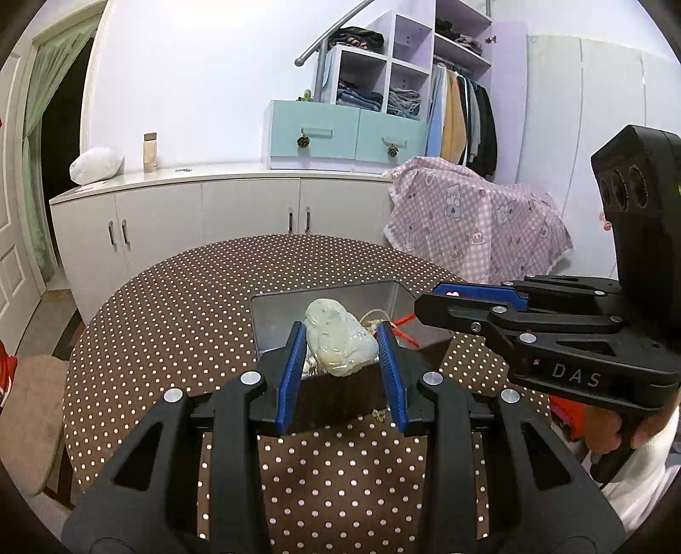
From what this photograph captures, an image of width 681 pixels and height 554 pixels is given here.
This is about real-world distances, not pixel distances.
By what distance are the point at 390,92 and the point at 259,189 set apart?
772 millimetres

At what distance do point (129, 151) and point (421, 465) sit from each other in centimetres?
161.7

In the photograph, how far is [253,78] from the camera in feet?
3.429

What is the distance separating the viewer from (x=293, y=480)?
4.99 inches

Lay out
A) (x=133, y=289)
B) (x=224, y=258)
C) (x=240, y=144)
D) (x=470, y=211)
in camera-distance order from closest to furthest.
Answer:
(x=133, y=289), (x=224, y=258), (x=470, y=211), (x=240, y=144)

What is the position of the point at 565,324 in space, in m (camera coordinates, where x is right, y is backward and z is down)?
(0.086, -0.072, 0.024)

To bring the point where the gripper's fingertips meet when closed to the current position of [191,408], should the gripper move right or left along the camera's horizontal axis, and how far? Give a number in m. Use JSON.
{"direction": "left", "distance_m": 0.046}

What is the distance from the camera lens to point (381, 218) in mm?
1143

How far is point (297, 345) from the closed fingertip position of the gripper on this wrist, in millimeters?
36

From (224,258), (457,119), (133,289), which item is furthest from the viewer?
(457,119)

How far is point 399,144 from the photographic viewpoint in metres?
1.110

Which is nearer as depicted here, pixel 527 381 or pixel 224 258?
pixel 527 381

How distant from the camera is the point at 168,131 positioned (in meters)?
1.003

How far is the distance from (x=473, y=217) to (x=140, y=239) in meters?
1.209

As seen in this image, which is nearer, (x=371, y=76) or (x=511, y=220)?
(x=511, y=220)

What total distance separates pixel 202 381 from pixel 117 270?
3.298 feet

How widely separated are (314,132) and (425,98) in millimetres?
609

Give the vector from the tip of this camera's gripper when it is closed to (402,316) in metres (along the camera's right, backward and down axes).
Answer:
(0.056, -0.108, 0.015)

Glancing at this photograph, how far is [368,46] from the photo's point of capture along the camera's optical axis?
0.895 m

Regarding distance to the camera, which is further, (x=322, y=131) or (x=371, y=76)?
(x=371, y=76)

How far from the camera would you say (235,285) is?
33.2 centimetres

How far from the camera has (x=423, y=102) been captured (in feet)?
3.589

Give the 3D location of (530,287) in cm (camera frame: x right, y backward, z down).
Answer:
(11.2, -12.7, 1.4)

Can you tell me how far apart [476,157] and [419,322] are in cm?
133.2

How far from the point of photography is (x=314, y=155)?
1.019m

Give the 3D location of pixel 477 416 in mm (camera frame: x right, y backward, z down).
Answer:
(40, -61, 46)

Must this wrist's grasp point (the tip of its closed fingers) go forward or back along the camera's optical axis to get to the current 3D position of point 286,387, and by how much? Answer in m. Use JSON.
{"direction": "back", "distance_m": 0.055}
